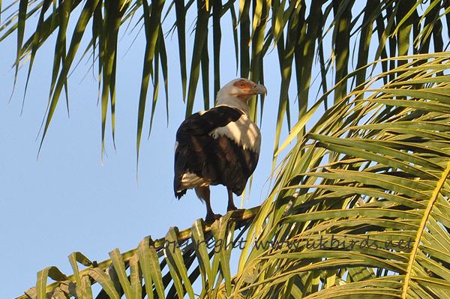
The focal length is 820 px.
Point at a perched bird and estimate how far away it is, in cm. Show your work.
Location: (218, 145)
Edges: (205, 219), (247, 79)
Apparent span = √((247 - 205)² + (219 - 79)²) = 146 px
Physical span ≈ 46.0 cm
Depth = focal length · physical span / apparent span = 820 · 46.0 / 146 = 258.4 cm
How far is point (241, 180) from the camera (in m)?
2.616
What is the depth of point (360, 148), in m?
1.515
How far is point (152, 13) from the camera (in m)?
2.238
